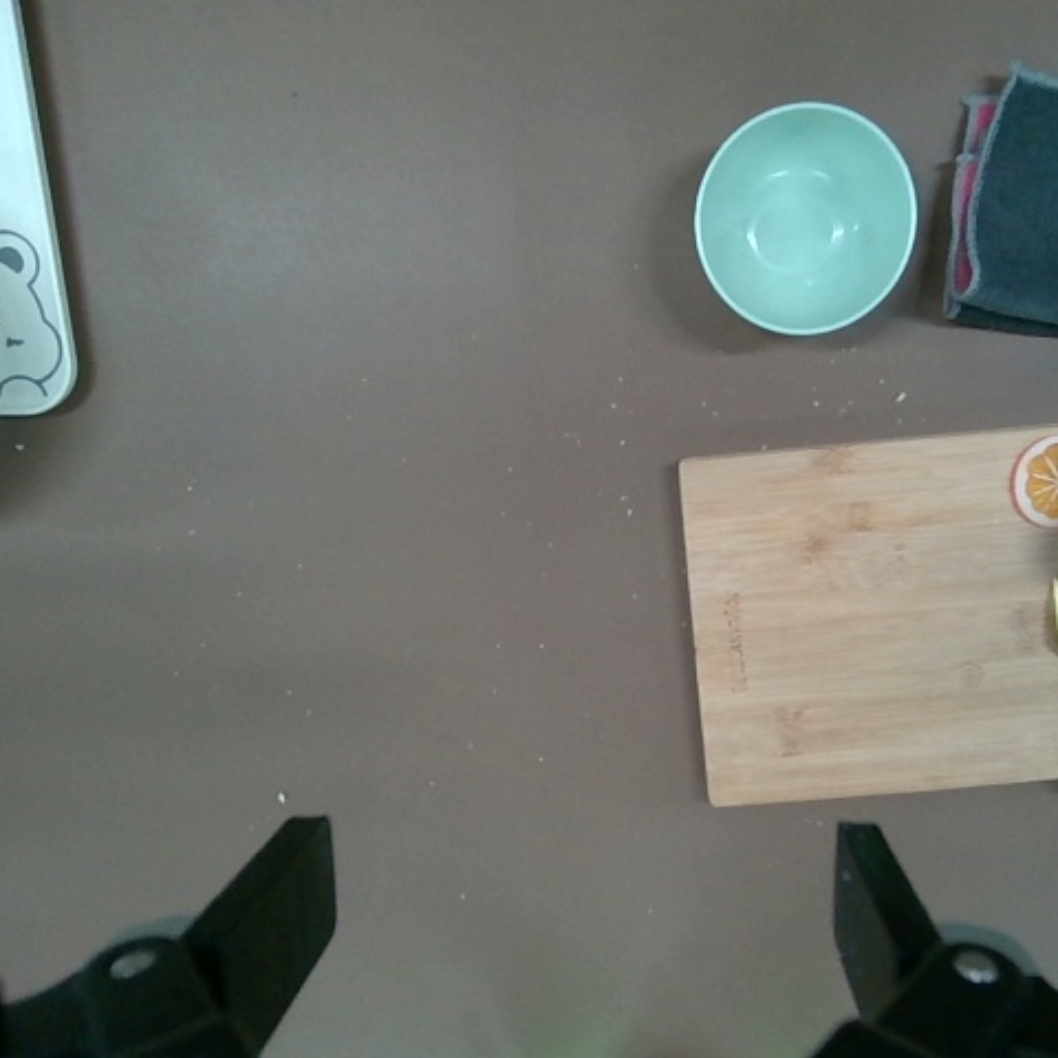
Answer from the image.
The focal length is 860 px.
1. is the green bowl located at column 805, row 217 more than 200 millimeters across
no
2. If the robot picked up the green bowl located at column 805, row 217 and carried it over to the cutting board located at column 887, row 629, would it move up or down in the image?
down
